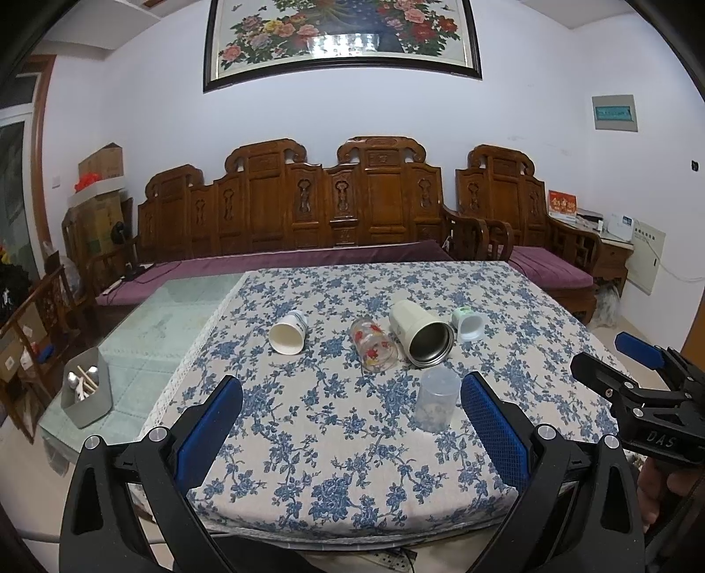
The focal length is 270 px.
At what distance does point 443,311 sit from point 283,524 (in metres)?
0.560

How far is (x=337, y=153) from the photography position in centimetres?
141.2

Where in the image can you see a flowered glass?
[373,345]

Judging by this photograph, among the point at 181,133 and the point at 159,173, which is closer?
the point at 181,133

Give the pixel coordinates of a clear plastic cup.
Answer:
[434, 400]

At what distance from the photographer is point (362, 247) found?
1.474 m

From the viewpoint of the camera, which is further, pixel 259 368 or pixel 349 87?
pixel 349 87

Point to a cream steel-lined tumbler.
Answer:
[421,333]

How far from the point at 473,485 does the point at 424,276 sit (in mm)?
656

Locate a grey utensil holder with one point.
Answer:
(86,392)

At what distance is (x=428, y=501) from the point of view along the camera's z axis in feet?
0.811

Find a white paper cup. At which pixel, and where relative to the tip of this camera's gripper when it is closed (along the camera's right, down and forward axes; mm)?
(289, 332), offset (-118, 27, 370)

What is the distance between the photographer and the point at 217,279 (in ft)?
2.914

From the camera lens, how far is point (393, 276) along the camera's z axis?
2.736 feet

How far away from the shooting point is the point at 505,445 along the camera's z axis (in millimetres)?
70

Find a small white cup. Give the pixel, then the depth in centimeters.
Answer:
(467, 324), 51.3 centimeters

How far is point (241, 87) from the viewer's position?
1215mm

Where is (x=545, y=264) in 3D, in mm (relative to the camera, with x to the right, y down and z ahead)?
(1019, -184, 1157)

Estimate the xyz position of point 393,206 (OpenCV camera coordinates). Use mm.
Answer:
(242, -538, 1493)

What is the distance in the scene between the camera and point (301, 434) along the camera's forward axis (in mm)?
351

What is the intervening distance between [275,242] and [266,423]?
4.352 feet

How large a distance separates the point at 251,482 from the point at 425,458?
23.0 cm

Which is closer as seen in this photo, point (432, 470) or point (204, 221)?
point (432, 470)
